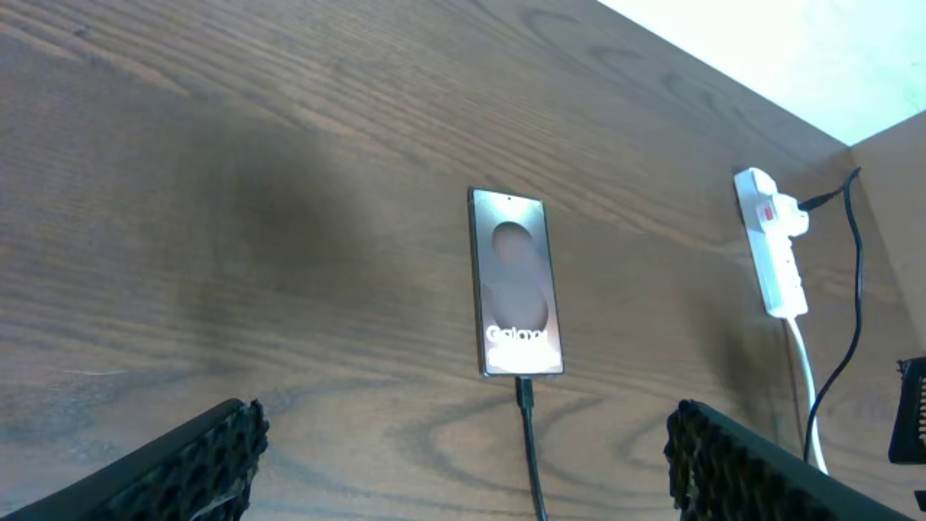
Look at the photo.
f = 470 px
Q: Which way would you flick the white adapter, right or left from the camera's view, to widen its gap to the phone? Format: JSON
A: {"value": "right"}
Q: After a quarter turn to the right, which edge would the white adapter be closer to, the top or bottom? Format: JSON
A: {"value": "bottom"}
